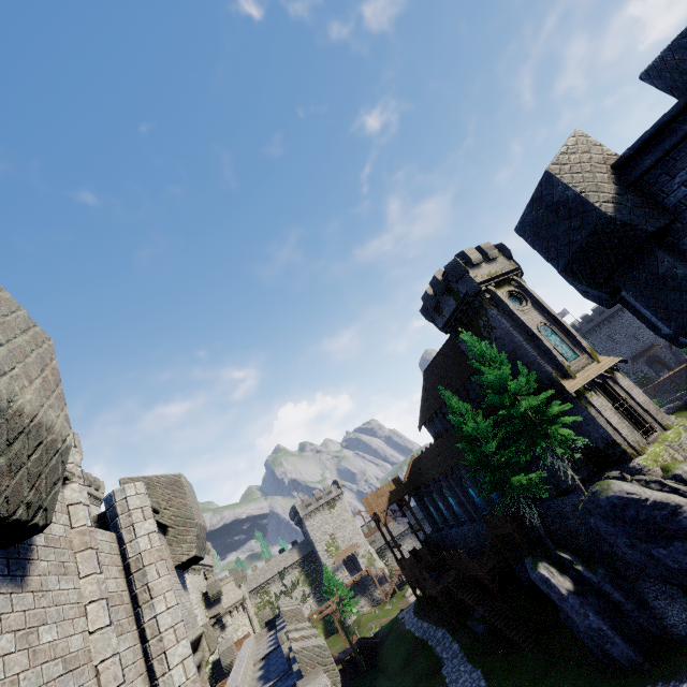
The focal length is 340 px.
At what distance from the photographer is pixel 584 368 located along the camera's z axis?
27.3 meters

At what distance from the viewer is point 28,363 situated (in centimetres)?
271

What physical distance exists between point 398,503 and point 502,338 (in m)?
25.6

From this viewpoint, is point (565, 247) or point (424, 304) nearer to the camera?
point (565, 247)

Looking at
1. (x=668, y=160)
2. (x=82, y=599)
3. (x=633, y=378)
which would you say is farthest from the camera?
(x=633, y=378)

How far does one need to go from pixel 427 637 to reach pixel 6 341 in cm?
4470

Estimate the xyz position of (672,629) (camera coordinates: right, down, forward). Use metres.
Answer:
(19.02, 16.54, 19.86)

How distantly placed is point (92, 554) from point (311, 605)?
257 feet

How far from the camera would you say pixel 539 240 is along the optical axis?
6301mm

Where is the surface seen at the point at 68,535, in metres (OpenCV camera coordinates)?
(-2.76, 1.92, 3.44)

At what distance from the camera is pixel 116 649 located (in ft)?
10.8

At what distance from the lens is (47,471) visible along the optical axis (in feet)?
8.61

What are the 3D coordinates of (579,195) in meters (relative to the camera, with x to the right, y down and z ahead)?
(3.62, -2.27, 5.27)

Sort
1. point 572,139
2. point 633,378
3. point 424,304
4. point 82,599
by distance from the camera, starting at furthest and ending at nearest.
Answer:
1. point 633,378
2. point 424,304
3. point 572,139
4. point 82,599

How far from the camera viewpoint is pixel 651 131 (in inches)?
203

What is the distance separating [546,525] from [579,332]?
191 ft

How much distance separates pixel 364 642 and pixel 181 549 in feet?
161

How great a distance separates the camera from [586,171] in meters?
5.47

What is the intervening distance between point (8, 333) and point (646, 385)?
3477 inches

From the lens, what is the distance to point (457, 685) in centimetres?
2731

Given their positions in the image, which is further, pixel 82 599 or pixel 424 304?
pixel 424 304

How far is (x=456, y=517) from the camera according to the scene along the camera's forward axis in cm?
4022

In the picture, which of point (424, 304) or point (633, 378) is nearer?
point (424, 304)
